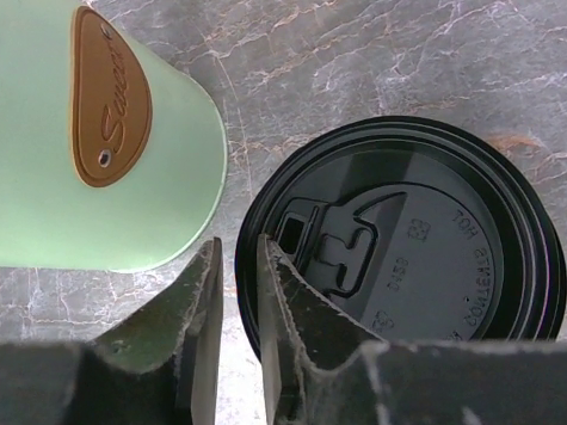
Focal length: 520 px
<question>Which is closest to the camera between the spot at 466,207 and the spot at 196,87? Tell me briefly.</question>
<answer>The spot at 466,207 is nearer the lens.</answer>
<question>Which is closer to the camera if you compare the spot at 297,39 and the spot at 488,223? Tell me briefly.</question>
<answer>That's the spot at 488,223.</answer>
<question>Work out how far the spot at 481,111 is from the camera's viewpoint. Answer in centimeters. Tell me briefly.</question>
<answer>Roughly 20.6 centimeters.</answer>
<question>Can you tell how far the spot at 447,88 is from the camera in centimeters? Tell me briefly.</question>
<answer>Its depth is about 21.1 centimeters.</answer>
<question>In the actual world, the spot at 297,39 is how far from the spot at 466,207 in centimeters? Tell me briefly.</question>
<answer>Just about 11.9 centimeters.</answer>
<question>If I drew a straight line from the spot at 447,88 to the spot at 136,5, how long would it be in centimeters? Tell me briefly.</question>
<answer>approx 16.8 centimeters</answer>
